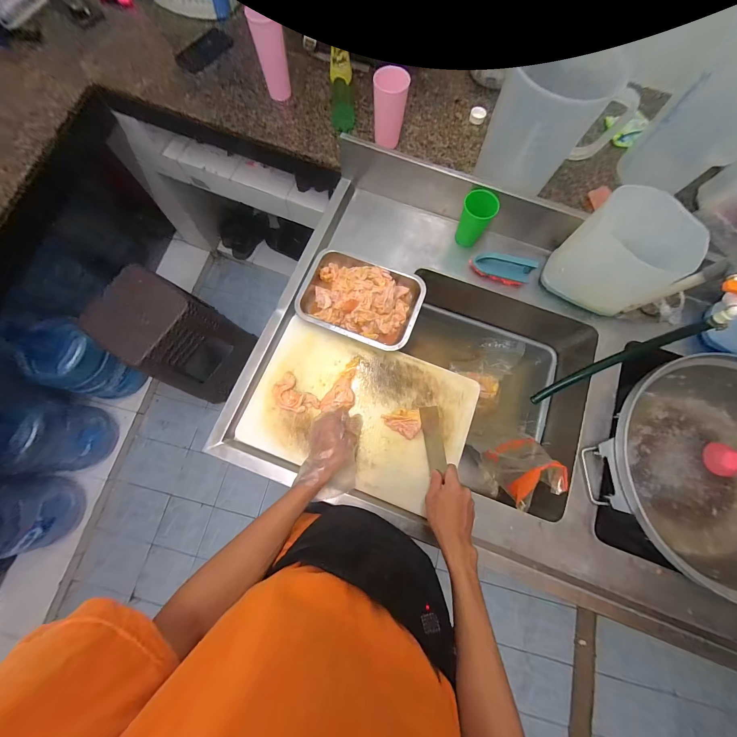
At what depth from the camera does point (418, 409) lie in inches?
25.43

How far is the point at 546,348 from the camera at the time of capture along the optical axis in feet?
2.835

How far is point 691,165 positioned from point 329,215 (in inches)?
31.10

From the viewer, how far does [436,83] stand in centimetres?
85.7

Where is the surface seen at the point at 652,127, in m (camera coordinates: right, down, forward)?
(0.636, -0.539, 0.696)

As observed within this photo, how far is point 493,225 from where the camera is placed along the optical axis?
2.568ft

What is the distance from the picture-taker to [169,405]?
1473mm

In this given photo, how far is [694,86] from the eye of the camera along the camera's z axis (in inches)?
23.57

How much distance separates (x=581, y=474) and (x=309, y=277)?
0.717m

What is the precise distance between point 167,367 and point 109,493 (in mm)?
747

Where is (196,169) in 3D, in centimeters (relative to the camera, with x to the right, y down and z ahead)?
(-57.4, -66.2, 103.6)

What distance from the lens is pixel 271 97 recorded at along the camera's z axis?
826 mm

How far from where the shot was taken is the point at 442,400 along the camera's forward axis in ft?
2.183

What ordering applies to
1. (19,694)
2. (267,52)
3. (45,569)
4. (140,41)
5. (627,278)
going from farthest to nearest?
(45,569) → (140,41) → (267,52) → (627,278) → (19,694)

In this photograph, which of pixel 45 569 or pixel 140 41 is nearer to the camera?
pixel 140 41

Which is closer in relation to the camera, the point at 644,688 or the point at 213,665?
the point at 213,665

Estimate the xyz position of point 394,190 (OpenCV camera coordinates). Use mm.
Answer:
(65, -452, 791)

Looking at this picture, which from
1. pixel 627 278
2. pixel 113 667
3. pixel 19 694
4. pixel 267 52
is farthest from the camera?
pixel 267 52

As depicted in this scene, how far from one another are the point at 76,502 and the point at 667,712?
2.432 meters

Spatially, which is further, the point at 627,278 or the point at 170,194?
the point at 170,194

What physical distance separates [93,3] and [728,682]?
3004 millimetres

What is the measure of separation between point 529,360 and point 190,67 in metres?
1.234

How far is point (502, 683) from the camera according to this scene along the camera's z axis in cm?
36.5
